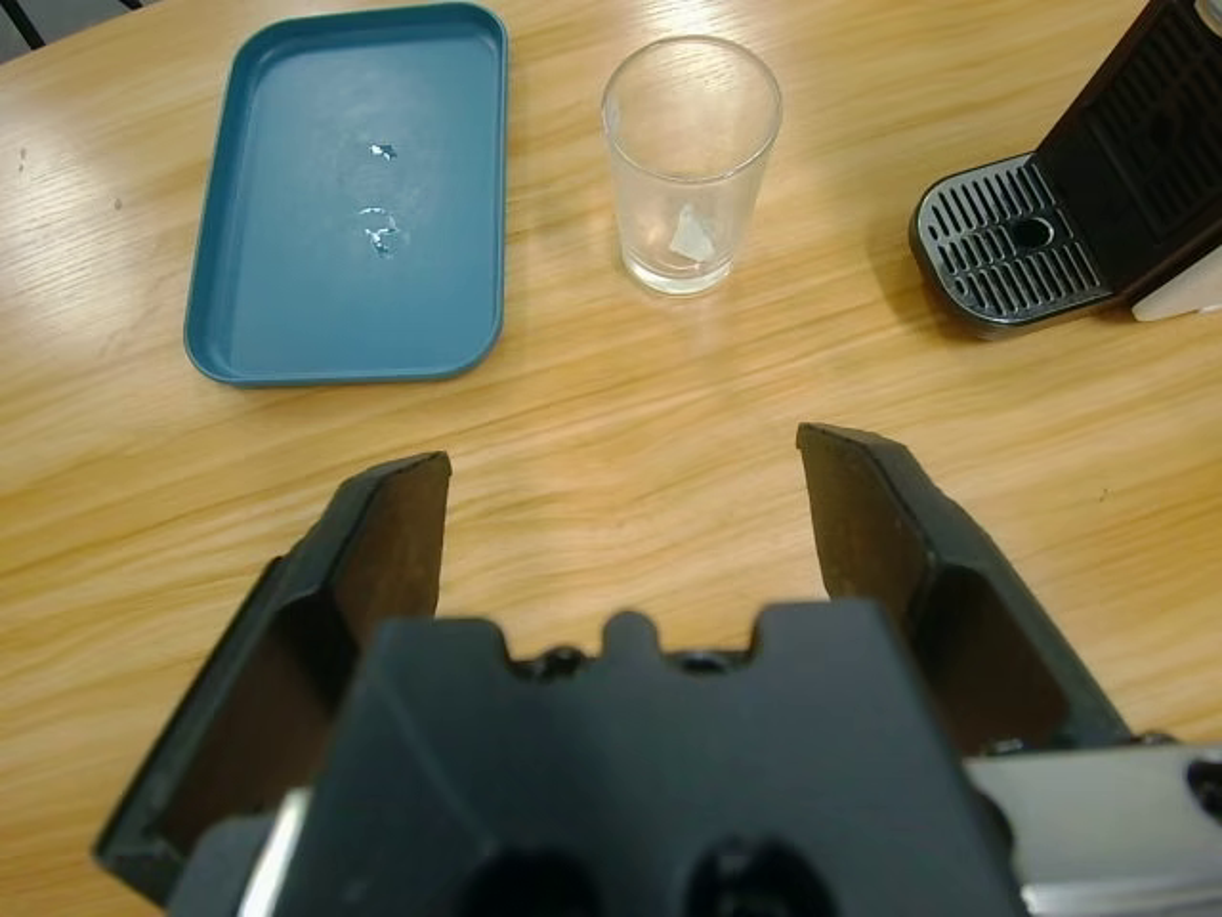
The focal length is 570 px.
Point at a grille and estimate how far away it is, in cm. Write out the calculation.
Pixel: (1003, 258)
Edges: (967, 173), (1040, 318)
Apparent size = √((1040 - 967)² + (318 - 173)²) = 162 px
True size ≈ 8.1 cm
Distance = focal length · true size / apparent size = 570 · 8.1 / 162 = 28.5 cm
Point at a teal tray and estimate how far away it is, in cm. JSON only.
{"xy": [354, 191], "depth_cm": 32.0}
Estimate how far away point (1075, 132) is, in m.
0.25
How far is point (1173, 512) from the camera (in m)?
0.26
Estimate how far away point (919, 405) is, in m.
0.28
